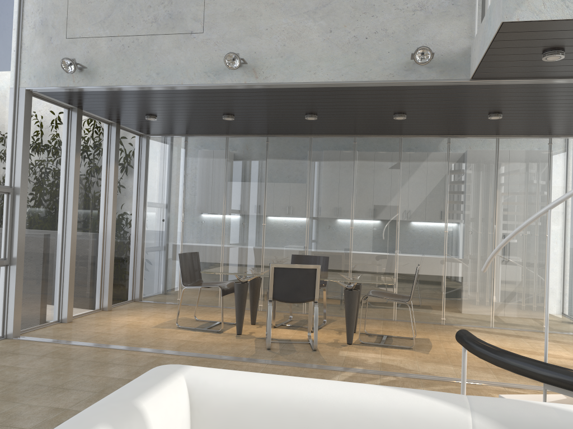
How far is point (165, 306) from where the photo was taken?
765 cm

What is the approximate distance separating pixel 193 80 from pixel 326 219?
3.22 metres

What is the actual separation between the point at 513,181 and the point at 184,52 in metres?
4.76

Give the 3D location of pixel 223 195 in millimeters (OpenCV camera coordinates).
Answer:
(-986, -294, 7776)

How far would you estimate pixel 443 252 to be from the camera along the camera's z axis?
7042 mm

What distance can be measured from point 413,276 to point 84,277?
15.0ft

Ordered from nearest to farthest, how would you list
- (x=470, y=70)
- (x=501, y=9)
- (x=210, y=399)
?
(x=210, y=399)
(x=501, y=9)
(x=470, y=70)

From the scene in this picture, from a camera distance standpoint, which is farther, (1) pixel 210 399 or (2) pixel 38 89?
(2) pixel 38 89

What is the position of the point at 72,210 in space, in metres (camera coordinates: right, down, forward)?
(-2.68, -0.05, 6.21)

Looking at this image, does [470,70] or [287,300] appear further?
[287,300]

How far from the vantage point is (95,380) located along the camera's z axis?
160 inches

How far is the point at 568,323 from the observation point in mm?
6717

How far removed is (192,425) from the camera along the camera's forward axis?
1.92 meters

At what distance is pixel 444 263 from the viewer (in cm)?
703

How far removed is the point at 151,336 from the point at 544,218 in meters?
5.36

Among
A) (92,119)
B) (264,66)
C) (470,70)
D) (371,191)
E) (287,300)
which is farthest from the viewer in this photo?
(371,191)

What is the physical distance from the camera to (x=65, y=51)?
17.2 feet

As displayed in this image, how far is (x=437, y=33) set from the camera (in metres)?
4.49

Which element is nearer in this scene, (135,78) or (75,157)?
(135,78)

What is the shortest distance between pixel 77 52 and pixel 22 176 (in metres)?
1.46

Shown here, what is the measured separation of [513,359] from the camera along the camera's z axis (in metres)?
2.58

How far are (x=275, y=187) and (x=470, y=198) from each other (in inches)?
112

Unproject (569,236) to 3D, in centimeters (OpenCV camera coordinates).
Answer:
(384, 30, 674)
